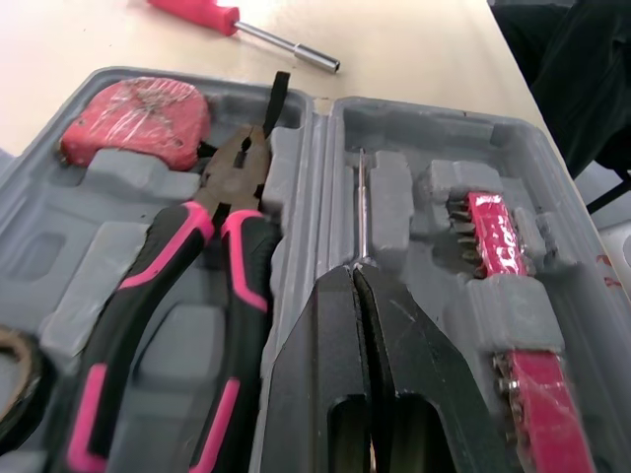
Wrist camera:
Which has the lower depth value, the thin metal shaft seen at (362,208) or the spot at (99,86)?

thin metal shaft seen at (362,208)

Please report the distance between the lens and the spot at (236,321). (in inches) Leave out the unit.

5.0

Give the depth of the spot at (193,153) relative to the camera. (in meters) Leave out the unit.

0.179

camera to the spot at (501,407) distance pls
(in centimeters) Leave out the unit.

12.6

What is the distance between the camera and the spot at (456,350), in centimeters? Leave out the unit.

6.5

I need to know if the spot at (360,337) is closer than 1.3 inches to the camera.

no

